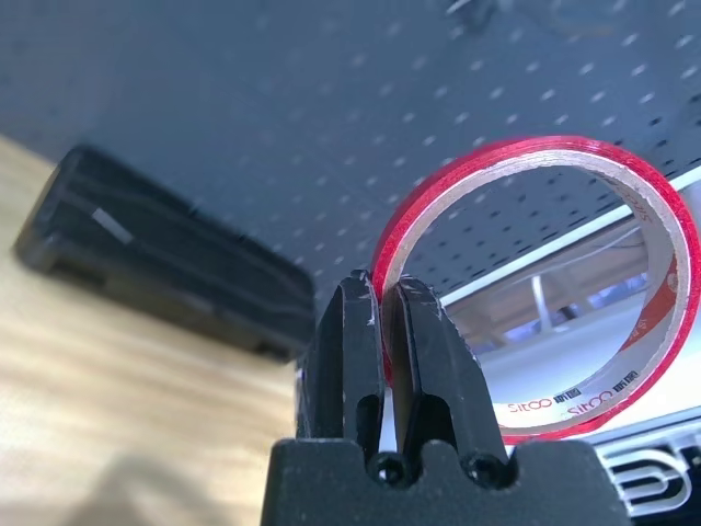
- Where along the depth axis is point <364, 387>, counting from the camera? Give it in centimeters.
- 8.1 centimeters
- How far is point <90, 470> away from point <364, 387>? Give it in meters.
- 0.196 meters
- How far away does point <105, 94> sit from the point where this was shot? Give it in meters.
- 0.246 meters
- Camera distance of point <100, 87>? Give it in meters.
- 0.242 meters
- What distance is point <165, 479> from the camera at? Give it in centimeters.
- 23.4 centimeters
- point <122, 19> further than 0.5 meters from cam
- no
